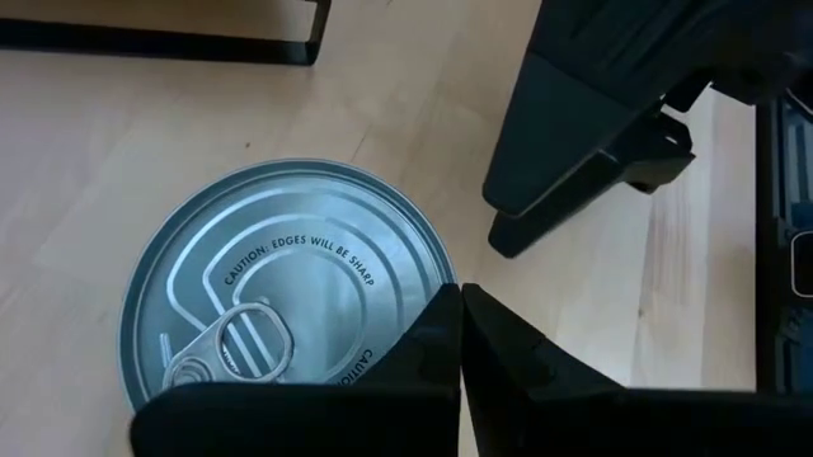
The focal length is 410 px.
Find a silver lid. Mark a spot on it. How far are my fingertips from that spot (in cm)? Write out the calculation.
Where the fingertips would meet: pixel (448, 305), depth ≈ 11.0 cm
Silver lid: pixel (300, 245), depth ≈ 11.2 cm
Ahead = object depth − fingertip depth = 11.2 − 11.0 = 0.2 cm
Right of the fingertips ≈ -4.0 cm
Down from the fingertips ≈ -1.6 cm
Total distance = √(ahead² + right² + down²) = √(0.2² + (-4.0)² + (-1.6)²) = 4.3 cm
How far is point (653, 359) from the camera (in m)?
0.202
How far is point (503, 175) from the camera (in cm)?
10.2
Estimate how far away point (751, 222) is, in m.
0.264
